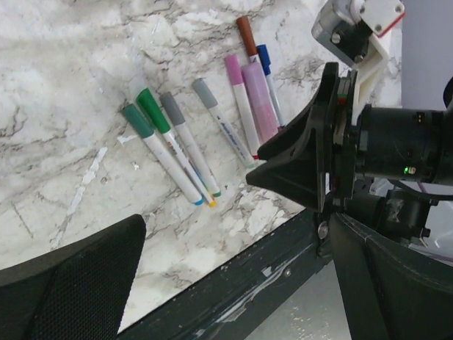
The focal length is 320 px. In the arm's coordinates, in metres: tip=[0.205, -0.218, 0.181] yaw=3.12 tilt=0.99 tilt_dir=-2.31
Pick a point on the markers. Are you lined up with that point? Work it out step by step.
Markers: at (180, 147)
Spot straight below the gripper: (96, 175)
Error right in the picture ~ 0.077 m
Error up in the picture ~ 0.020 m
Picture right, in the arm's axes = (cos(yaw), sin(yaw)) = (cos(3.12), sin(3.12)) = (-1.000, 0.022)
Picture up, in the arm's axes = (-sin(yaw), cos(yaw)) = (-0.022, -1.000)
Move = error right * picture right + error up * picture up = 0.077 * (-1.000, 0.022) + 0.020 * (-0.022, -1.000) = (-0.077, -0.018) m
Goal = tip + move = (0.205, -0.218) + (-0.077, -0.018) = (0.128, -0.236) m
Distance to move = sqrt((-0.077)**2 + (-0.018)**2) = 0.079 m
Lined up (within 0.02 m)? 0.079 >= 0.02, so no
